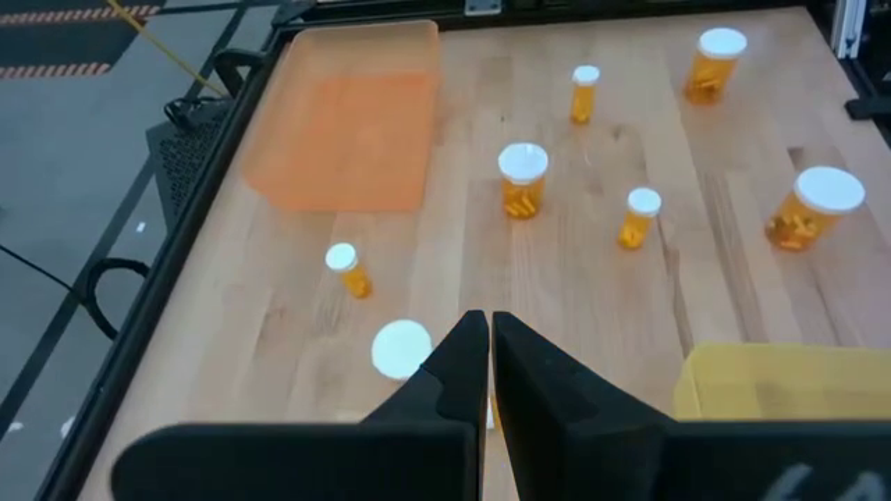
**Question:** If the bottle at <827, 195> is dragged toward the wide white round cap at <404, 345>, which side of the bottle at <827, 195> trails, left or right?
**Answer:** right

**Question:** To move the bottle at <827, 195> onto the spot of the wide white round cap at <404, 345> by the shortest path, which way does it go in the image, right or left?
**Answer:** left

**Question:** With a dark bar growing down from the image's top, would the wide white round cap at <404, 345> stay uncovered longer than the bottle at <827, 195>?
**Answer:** yes

